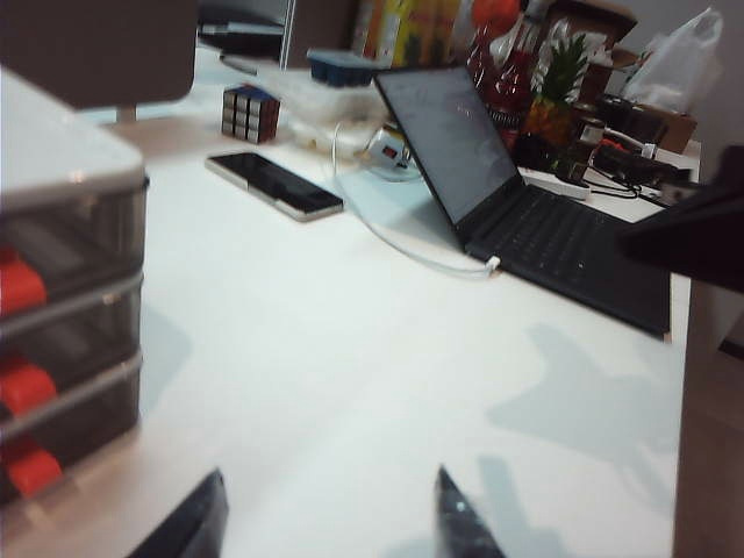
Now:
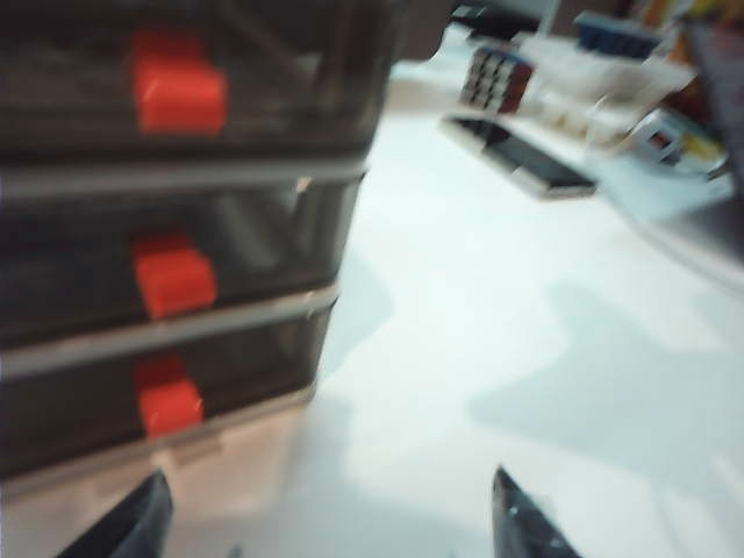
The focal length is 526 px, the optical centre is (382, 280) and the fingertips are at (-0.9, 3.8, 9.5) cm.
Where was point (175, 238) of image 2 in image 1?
[17, 360]
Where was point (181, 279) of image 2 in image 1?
[31, 388]
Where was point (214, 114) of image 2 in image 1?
[39, 294]
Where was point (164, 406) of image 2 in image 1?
[30, 471]
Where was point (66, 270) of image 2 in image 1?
out of view
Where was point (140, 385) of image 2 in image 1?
[7, 461]
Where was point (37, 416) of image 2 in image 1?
out of view
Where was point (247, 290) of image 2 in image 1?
[75, 375]
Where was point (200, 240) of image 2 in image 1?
[34, 353]
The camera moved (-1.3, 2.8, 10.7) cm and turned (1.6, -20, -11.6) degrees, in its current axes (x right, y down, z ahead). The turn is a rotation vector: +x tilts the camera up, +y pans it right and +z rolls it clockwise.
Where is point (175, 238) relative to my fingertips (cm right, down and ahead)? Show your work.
Same point in image 1: (17, 360)
Lens distortion: small
With the camera's turn undone = (17, 360) rotated by (-1.6, 20, 11.6) degrees = (234, 315)
Shift in y = 315 − 238 = 77 px
Pixels from centre = 315 − 280 = 35 px
Depth = (focal length × move down − pixels from centre × move ahead) / shift = (526 × 2.8 − 35 × 10.7) / 77 = (1472.8 − 374.5) / 77 = 1098.3 / 77 = 14.3 cm
Right of the camera = (x − centre x) × depth / focal length = (175 − 382) × 14.3 / 526 = -5.6 cm
Down from the camera = (y − centre y) × depth / focal length = (238 − 280) × 14.3 / 526 = -1.1 cm
Offset = (right, down, depth) − fingertips = (-5.6, -1.1, 14.3) − (-0.9, 3.8, 9.5) = (-4.7, -4.9, 4.8) cm
If I closed now, would that point be between the fingertips? no
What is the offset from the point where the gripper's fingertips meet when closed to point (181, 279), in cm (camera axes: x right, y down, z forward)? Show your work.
Same point in image 1: (31, 388)
Lens distortion: small
With the camera's turn undone = (31, 388) rotated by (-1.6, 20, 11.6) degrees = (239, 341)
Shift in y = 341 − 279 = 62 px
Pixels from centre = 341 − 280 = 61 px
Depth = (focal length × move down − pixels from centre × move ahead) / shift = (526 × 2.8 − 61 × 10.7) / 62 = (1472.8 − 652.7) / 62 = 820.1 / 62 = 13.2 cm
Right of the camera = (x − centre x) × depth / focal length = (181 − 382) × 13.2 / 526 = -5.0 cm
Down from the camera = (y − centre y) × depth / focal length = (279 − 280) × 13.2 / 526 = 0.0 cm
Offset = (right, down, depth) − fingertips = (-5.0, 0.0, 13.2) − (-0.9, 3.8, 9.5) = (-4.1, -3.8, 3.7) cm
If I closed now, would that point be between the fingertips? no
